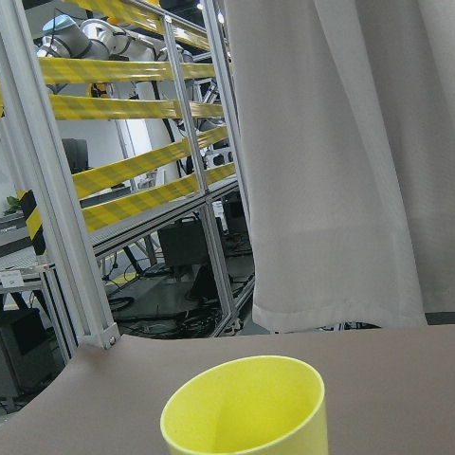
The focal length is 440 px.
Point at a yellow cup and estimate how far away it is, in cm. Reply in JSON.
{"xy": [251, 405], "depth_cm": 23.7}
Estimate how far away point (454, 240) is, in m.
0.92
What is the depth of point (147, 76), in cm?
185.9
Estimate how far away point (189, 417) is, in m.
0.22
